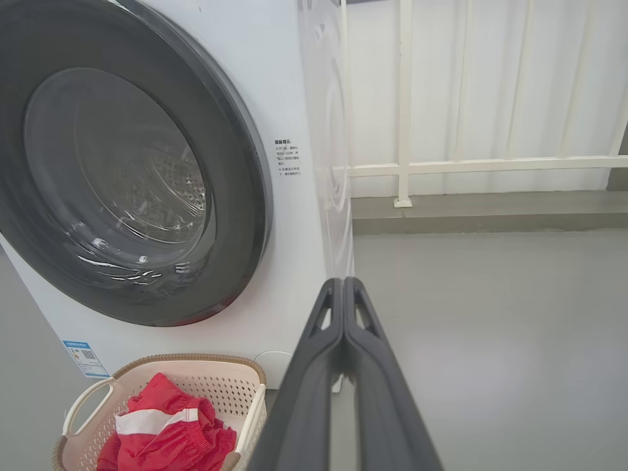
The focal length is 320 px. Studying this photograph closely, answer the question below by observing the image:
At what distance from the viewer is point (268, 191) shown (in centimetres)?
40.8

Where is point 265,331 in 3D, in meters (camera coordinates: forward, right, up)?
(0.539, -0.082, -0.162)

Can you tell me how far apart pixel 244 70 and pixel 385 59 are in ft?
2.93

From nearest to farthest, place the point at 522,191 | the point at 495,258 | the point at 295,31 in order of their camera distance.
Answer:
the point at 295,31, the point at 495,258, the point at 522,191

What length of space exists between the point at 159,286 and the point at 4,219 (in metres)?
0.26

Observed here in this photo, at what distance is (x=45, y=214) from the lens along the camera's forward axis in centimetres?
50.5

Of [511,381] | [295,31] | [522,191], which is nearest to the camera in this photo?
[295,31]

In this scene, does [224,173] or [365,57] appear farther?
[365,57]

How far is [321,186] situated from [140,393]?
448 mm

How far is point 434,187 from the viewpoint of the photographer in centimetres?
130.9

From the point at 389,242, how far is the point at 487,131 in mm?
544

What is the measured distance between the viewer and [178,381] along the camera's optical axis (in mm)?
574

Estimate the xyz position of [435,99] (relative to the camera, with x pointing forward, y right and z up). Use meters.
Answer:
(1.117, 0.431, 0.489)

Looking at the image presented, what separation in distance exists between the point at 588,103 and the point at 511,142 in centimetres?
25.7

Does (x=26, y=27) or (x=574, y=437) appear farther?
(x=574, y=437)

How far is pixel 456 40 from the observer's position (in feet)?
3.35

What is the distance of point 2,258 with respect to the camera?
1358 mm

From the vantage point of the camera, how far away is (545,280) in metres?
0.83

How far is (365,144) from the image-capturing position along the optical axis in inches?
48.36

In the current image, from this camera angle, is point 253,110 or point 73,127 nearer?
point 253,110

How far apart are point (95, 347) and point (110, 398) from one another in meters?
0.16

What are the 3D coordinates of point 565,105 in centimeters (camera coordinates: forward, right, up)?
(102.5, 85.6, 44.4)

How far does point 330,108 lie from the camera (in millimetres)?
535
